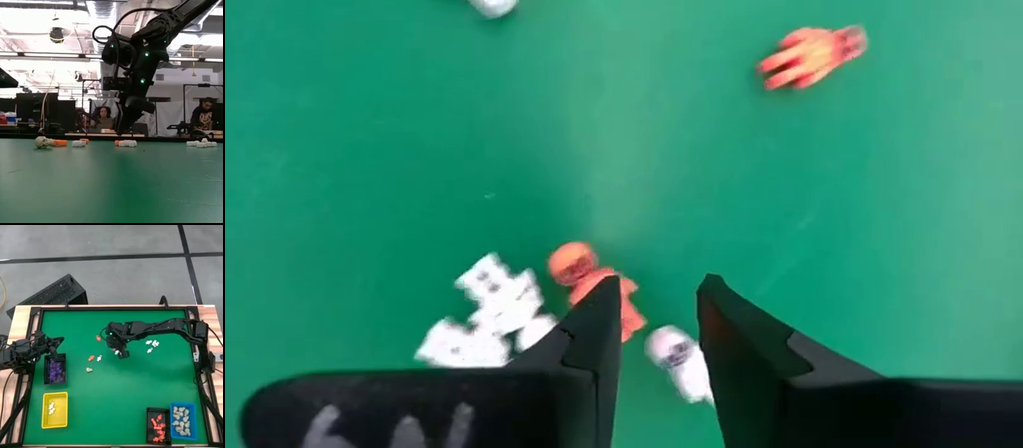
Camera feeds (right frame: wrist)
The approach depth from the fingertips to the tiny orange-red figurine at 580,270 is about 2.8 cm.
The lateral offset of the tiny orange-red figurine at 580,270 from the gripper fingertips is 2.7 cm to the left.
